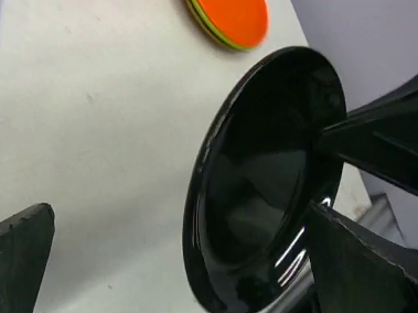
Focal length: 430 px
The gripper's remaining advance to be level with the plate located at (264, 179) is 7.6 cm.
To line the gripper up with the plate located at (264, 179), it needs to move 4.6 cm right.
